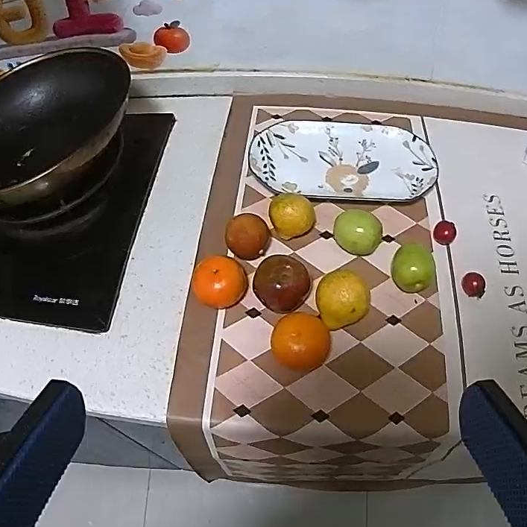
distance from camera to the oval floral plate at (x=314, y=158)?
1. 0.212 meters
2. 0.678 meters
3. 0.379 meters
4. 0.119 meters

2

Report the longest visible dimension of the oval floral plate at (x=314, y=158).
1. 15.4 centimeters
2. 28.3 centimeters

2

